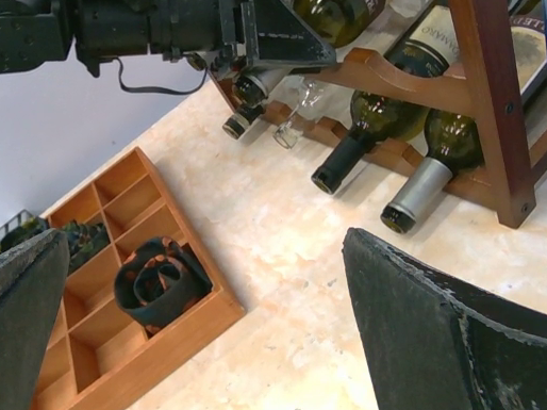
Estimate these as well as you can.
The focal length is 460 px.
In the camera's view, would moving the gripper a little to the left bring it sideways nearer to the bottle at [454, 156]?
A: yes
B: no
B
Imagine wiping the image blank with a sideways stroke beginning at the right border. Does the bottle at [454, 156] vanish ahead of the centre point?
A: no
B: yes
B
